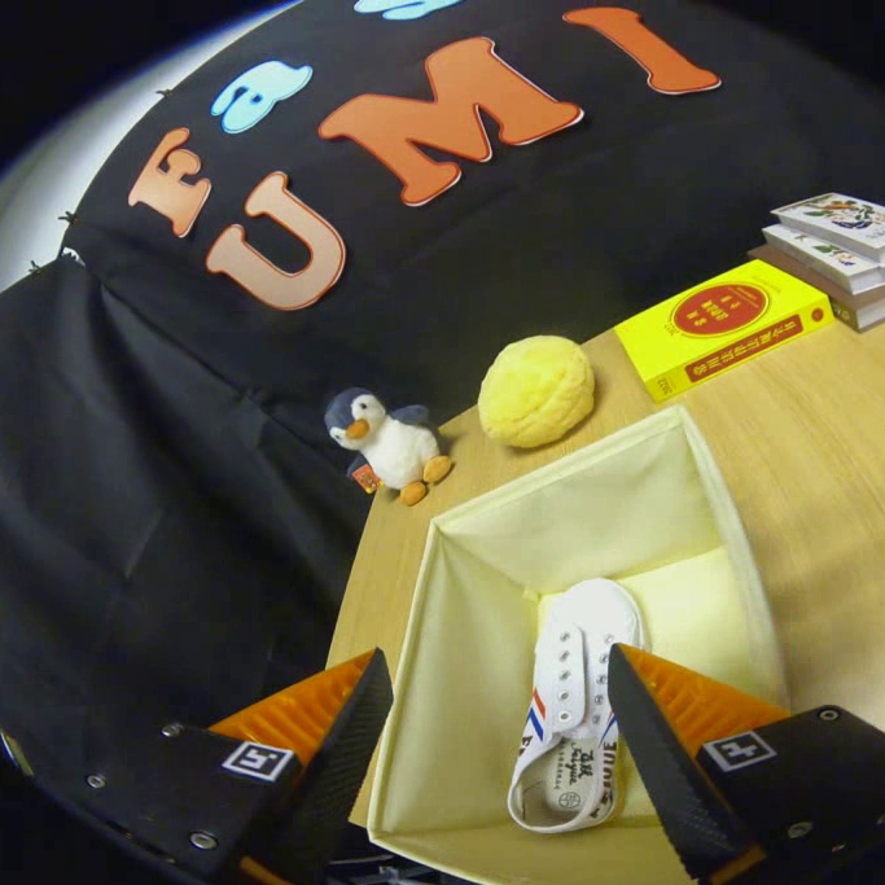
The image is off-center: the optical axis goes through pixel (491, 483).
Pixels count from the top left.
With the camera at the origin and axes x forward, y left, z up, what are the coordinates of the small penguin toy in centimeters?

(66.1, 15.6, 7.0)

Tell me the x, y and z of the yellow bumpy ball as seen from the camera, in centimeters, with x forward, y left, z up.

(49.8, -5.5, 14.7)

